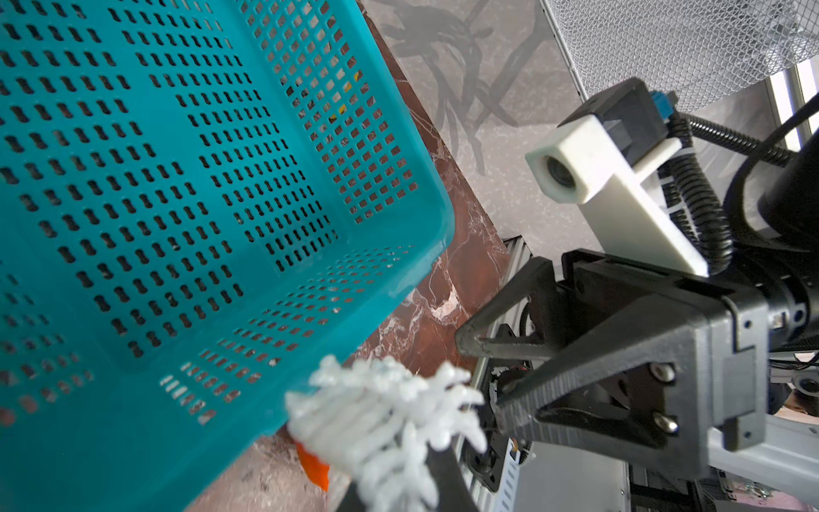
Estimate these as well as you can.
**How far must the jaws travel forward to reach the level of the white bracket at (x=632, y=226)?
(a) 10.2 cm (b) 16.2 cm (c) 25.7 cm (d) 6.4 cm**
(d)

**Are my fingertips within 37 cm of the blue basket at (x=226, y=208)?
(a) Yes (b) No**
(a)

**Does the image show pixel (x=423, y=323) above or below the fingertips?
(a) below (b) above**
(b)

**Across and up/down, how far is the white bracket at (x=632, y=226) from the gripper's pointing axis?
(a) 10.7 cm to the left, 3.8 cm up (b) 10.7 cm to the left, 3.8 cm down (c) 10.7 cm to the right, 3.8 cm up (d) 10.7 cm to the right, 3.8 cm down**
(c)

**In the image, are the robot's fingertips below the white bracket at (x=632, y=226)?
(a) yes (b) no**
(a)

